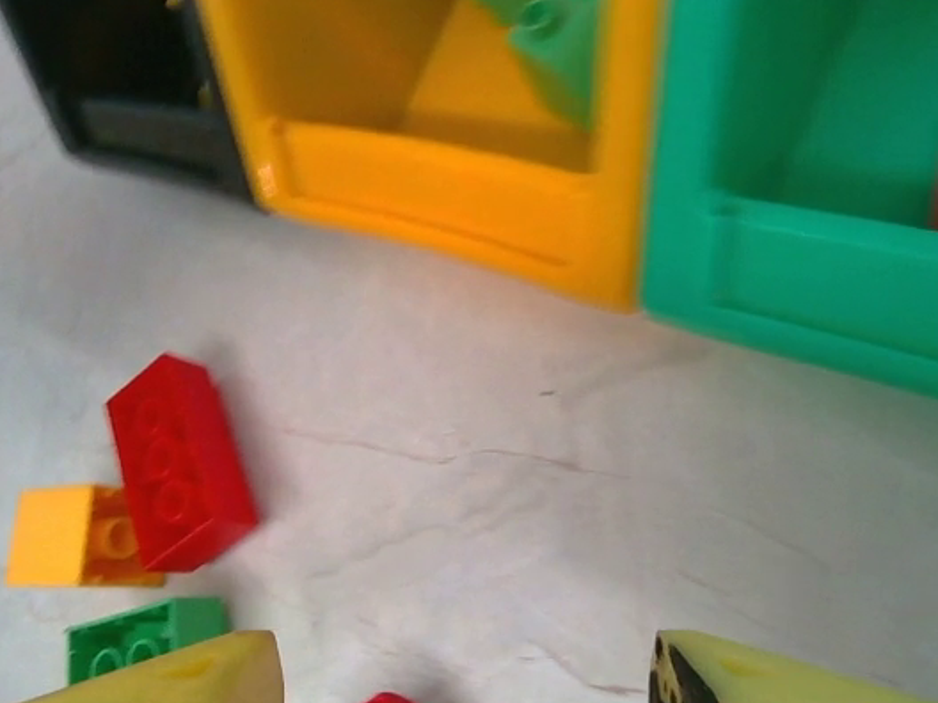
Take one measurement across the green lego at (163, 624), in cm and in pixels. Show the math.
Physical size ≈ 5.3 cm
Opposite edges: (68, 657), (223, 605)
Size in the image = √((223 − 68)² + (657 − 605)²) = 163 px
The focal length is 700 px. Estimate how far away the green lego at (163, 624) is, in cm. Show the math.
Depth = focal length × physical size / size in the image = 700 × 5.3 / 163 = 22.8 cm
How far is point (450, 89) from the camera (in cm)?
22.2
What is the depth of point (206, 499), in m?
0.206
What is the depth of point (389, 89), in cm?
22.1
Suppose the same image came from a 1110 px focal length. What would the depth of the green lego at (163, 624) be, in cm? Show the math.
Depth = focal length × physical size / size in the image = 1110 × 5.3 / 163 = 36.1 cm
